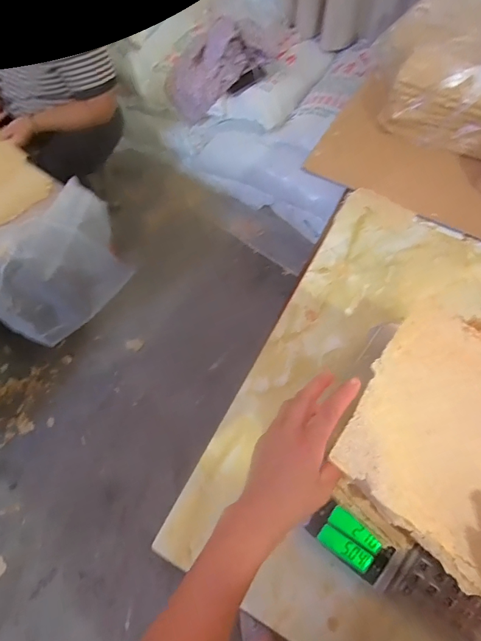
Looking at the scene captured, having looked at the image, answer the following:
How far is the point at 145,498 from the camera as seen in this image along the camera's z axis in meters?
1.21

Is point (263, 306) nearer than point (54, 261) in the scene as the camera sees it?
No

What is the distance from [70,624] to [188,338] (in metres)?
0.97

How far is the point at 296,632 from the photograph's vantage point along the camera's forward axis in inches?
20.52

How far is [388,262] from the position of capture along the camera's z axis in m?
0.81

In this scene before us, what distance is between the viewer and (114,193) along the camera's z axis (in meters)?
1.80

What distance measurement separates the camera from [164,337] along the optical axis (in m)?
1.59

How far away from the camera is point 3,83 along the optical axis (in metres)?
1.33

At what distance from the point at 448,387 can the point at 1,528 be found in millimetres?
1327

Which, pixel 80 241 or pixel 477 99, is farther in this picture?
pixel 80 241

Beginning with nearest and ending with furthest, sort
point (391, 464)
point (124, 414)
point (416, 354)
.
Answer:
point (391, 464) < point (416, 354) < point (124, 414)

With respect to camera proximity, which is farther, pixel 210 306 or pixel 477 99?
pixel 210 306

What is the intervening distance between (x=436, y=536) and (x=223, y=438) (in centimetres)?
32.4

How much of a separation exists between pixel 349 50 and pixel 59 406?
190.6cm

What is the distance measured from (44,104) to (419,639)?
1.71m

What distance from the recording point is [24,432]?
52.08 inches

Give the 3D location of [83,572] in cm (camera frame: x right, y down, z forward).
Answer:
(-44.9, 72.3, 112.8)

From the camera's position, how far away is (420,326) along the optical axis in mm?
447

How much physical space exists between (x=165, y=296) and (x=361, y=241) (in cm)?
99.6

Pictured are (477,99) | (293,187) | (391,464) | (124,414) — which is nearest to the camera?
(391,464)

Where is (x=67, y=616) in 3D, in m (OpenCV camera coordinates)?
(-0.483, 0.826, 1.099)

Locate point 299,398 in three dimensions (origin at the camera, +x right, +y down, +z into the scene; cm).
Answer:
(6.0, 8.0, 40.5)

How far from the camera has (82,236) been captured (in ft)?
3.63
